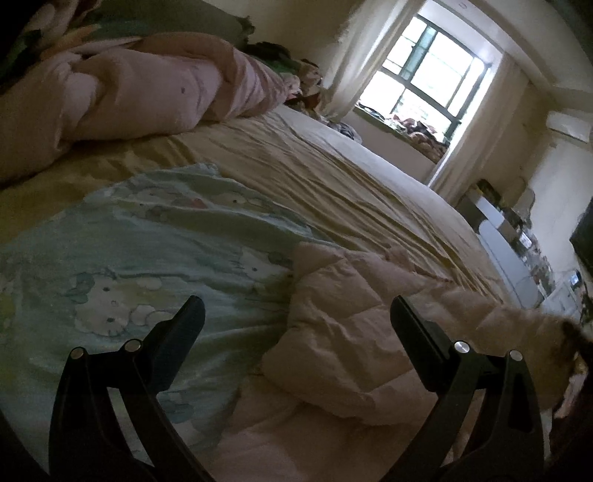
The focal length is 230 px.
larger camera distance the point at (x=306, y=112) or the point at (x=327, y=212): The point at (x=306, y=112).
distance from camera to the point at (x=322, y=301): 22.1 cm.
viewer distance to the point at (x=220, y=218): 32.7 cm.
the point at (x=426, y=180) distance to camera: 235.4 cm.
lens-to-point at (x=331, y=293) distance: 22.8 cm.
the point at (x=206, y=246) depth: 28.9 cm.
